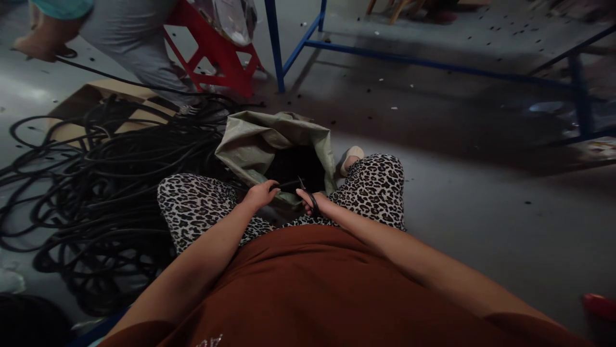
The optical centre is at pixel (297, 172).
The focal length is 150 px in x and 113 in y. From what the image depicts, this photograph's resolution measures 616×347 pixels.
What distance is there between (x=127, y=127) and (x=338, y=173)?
110.3 cm

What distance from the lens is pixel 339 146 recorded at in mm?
861

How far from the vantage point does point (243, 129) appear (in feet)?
1.483

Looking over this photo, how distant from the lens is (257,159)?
1.940 ft

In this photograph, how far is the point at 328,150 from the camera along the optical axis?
1.732 feet

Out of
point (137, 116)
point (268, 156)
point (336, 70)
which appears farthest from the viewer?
point (336, 70)

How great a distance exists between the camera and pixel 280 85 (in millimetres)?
942

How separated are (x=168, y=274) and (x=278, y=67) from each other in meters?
1.141

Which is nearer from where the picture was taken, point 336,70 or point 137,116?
point 137,116

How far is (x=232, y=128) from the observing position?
482mm

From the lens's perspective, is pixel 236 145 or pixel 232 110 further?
pixel 232 110

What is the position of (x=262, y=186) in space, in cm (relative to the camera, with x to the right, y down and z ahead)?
(-9.4, 5.2, 41.4)

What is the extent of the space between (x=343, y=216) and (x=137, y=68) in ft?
3.488

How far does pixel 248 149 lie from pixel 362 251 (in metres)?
0.516

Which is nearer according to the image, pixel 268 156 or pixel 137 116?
pixel 268 156

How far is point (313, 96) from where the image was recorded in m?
0.999

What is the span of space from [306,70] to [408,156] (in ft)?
3.385

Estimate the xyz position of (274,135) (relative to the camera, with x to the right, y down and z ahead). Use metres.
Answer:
(-0.081, -0.168, 0.525)

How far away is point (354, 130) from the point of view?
2.987 ft

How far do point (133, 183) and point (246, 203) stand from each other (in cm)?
55.9

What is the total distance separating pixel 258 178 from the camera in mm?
637

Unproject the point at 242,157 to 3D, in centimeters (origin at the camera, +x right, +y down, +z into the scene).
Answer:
(-19.8, -7.2, 55.2)

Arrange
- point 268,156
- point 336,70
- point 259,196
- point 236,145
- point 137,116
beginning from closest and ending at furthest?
1. point 259,196
2. point 236,145
3. point 268,156
4. point 137,116
5. point 336,70
